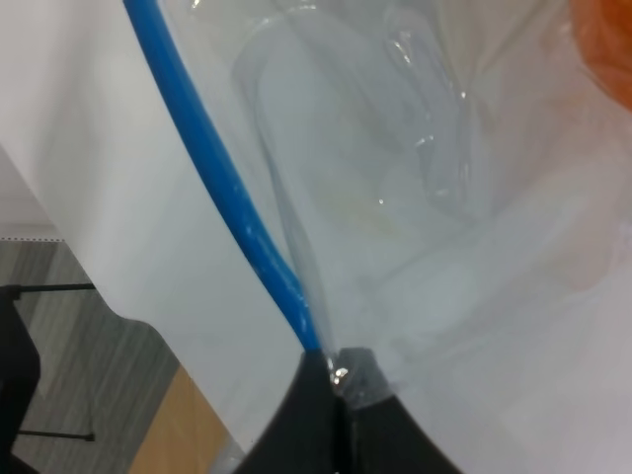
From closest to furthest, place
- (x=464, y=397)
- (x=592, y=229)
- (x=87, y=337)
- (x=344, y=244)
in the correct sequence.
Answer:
(x=592, y=229), (x=464, y=397), (x=344, y=244), (x=87, y=337)

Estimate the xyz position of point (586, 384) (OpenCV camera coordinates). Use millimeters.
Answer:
(94, 51, 213)

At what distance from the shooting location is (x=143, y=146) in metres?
0.40

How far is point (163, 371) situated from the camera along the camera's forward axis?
5.049 ft

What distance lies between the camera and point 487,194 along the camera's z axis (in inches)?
9.34

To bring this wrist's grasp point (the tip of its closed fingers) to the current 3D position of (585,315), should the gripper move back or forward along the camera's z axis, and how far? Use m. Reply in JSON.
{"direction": "forward", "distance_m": 0.094}

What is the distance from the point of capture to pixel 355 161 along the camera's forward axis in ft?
0.92

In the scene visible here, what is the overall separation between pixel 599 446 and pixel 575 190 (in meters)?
0.09

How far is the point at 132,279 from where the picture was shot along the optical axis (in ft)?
1.32

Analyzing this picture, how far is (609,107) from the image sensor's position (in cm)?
21.0

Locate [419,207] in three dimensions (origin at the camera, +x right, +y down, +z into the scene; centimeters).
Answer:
(4.3, -1.3, 25.7)

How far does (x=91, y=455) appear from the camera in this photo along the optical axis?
5.713ft

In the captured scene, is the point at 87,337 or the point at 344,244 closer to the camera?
the point at 344,244

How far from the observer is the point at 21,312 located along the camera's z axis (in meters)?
2.07

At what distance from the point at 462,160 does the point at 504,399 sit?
9.5cm

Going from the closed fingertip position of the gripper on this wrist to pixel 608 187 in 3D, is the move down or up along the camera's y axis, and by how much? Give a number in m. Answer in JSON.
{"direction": "up", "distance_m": 0.047}

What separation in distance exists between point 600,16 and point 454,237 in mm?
95

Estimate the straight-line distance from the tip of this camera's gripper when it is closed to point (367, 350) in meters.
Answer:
0.15

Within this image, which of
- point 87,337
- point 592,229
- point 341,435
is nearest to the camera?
point 341,435

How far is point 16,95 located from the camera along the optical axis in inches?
21.10

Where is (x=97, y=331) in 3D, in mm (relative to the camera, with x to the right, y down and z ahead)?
(-638, 270, 1749)

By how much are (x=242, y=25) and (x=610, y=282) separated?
0.23 m

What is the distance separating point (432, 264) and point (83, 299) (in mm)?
1733

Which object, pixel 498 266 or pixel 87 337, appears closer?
pixel 498 266

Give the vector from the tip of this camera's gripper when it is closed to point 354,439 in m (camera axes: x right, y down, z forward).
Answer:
(0.003, 0.000, -0.032)

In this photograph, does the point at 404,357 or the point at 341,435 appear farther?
the point at 404,357

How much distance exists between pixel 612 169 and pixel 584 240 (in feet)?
0.09
